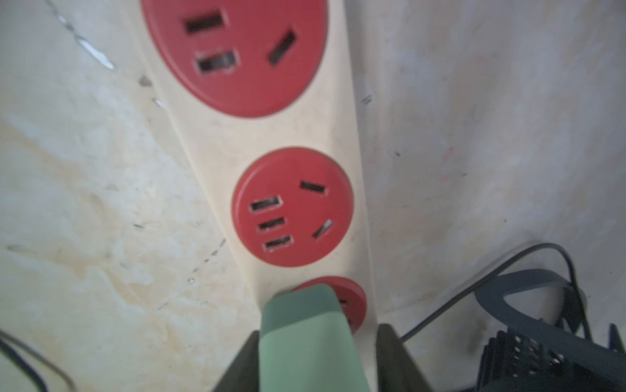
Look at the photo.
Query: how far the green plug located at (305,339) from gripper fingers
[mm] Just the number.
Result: 33
